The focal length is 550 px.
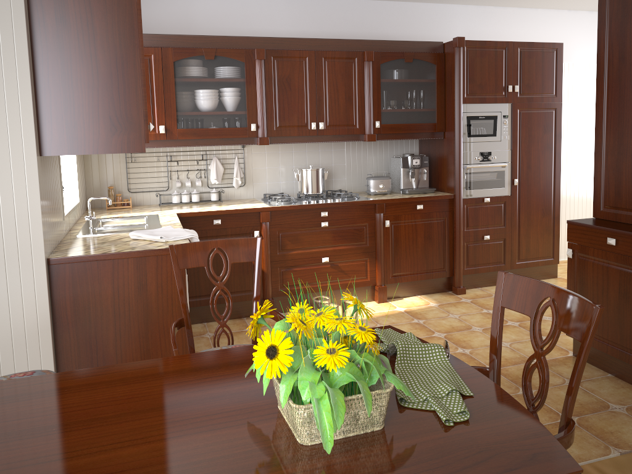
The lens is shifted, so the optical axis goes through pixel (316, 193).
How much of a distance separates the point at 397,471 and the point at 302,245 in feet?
10.4

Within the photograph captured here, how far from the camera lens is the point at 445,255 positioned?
4431 mm

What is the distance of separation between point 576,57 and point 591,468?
14.0ft

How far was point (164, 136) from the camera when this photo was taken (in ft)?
12.4

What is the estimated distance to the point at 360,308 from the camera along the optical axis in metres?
1.10

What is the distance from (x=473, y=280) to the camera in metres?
4.56

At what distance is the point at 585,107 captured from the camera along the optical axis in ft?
17.8

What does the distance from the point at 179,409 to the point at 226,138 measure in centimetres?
296

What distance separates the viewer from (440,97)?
441 centimetres

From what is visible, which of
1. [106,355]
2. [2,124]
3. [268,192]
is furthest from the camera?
[268,192]

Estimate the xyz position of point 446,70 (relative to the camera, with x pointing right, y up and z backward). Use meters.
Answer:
(1.05, 0.99, -4.39)

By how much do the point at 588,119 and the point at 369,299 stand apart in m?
3.02

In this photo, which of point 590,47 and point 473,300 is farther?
point 590,47

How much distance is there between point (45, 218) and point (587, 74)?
5053 mm

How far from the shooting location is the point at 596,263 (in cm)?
289

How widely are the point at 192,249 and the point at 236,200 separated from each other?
2.42 meters

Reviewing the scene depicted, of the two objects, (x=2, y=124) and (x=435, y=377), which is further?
(x=2, y=124)

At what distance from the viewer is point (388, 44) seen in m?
4.25

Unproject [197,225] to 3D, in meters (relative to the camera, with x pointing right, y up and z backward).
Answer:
(-0.82, -0.22, -3.80)

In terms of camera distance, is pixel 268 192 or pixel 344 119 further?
pixel 268 192

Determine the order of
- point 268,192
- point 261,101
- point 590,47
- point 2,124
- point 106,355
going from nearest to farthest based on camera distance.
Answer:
point 2,124
point 106,355
point 261,101
point 268,192
point 590,47

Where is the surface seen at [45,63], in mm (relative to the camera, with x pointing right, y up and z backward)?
(-1153, 551, -2324)

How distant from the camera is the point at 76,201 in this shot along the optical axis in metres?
3.60
